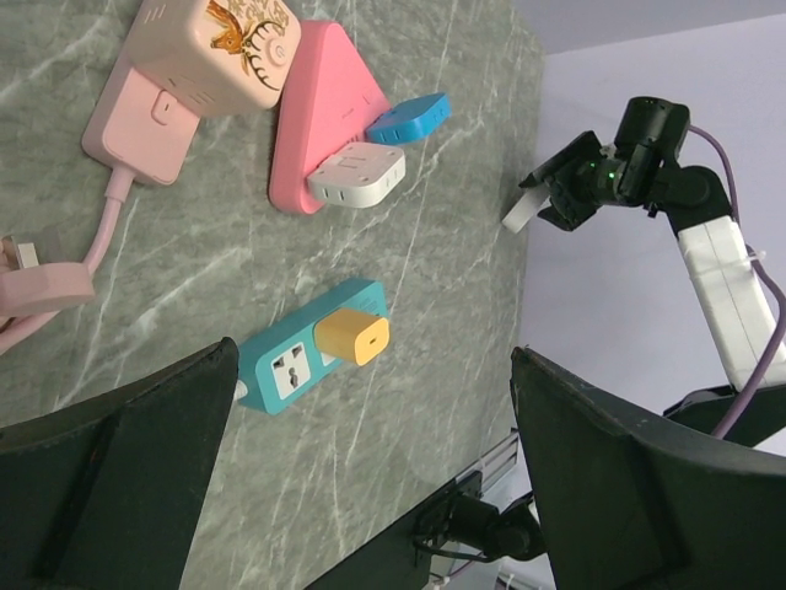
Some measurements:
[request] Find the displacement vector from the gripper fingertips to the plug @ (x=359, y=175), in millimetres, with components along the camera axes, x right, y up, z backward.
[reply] [-16, 102, -180]
